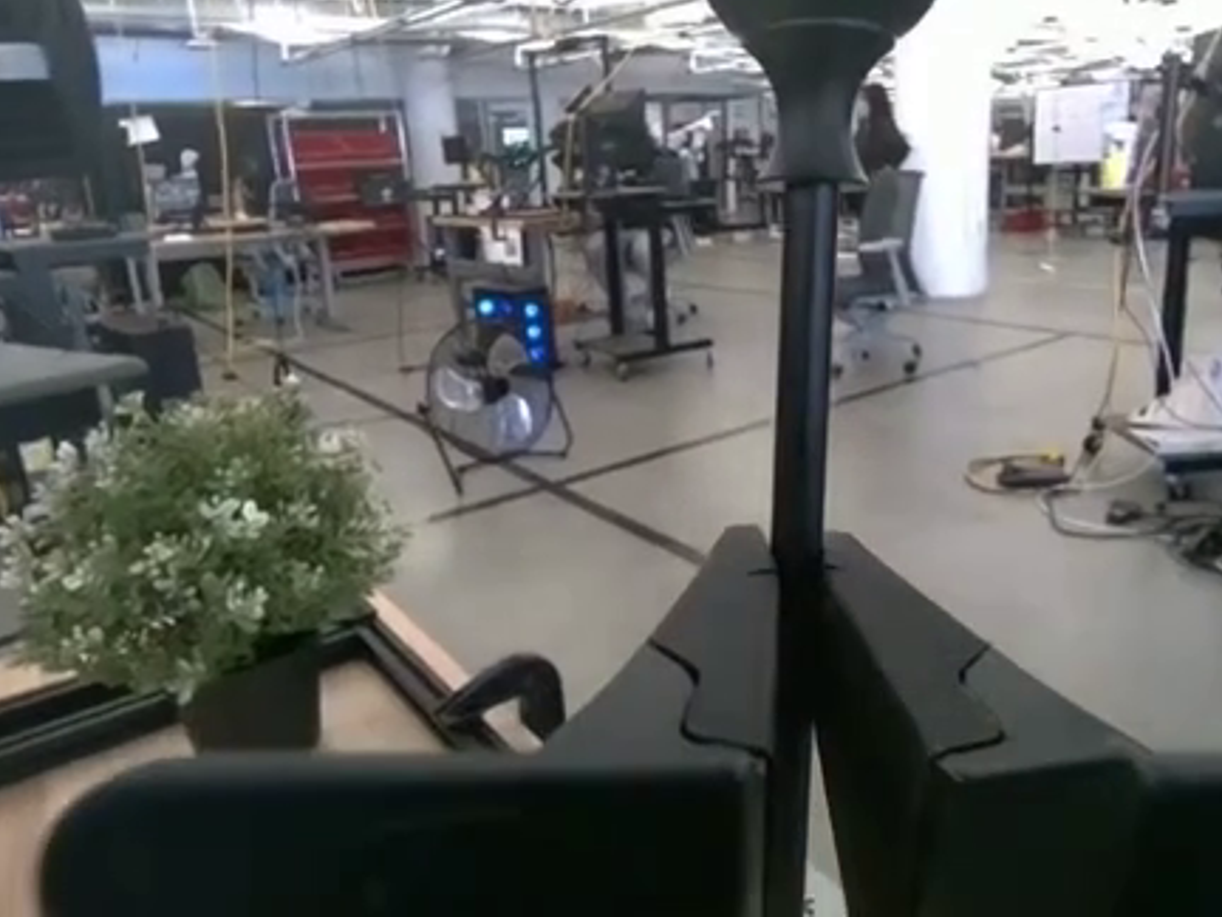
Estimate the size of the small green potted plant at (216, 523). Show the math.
True size: about 16.5 cm
Edges: (133, 689), (285, 389)
Apparent size = sqrt((285 - 133)^2 + (689 - 389)^2) = 336 px
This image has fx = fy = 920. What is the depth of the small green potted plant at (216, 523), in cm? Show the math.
Distance = focal length * true size / apparent size = 920 * 16.5 / 336 = 45.2 cm
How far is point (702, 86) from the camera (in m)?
5.388
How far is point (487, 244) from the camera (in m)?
5.038
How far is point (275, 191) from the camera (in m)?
5.061
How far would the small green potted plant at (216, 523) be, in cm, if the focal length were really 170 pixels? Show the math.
Distance = focal length * true size / apparent size = 170 * 16.5 / 336 = 8.3 cm
